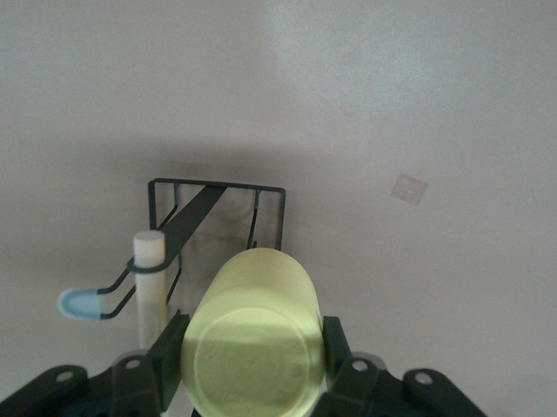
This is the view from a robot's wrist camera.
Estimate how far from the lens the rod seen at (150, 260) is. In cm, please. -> 18.4 centimeters.
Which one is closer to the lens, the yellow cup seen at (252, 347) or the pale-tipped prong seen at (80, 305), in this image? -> The yellow cup.
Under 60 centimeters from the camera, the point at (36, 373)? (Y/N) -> Y.
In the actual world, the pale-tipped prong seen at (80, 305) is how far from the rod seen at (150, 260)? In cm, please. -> 8.5 centimeters.
